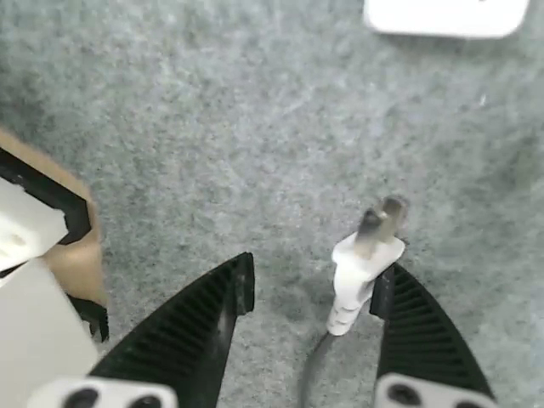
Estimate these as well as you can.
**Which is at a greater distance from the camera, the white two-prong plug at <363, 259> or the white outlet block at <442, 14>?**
white two-prong plug

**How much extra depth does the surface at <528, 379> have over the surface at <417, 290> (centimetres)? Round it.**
4

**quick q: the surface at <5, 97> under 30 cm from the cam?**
yes

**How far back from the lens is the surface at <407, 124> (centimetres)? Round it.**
11

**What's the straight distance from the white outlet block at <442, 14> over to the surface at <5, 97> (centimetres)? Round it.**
13

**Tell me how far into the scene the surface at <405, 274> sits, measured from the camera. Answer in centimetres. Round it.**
11

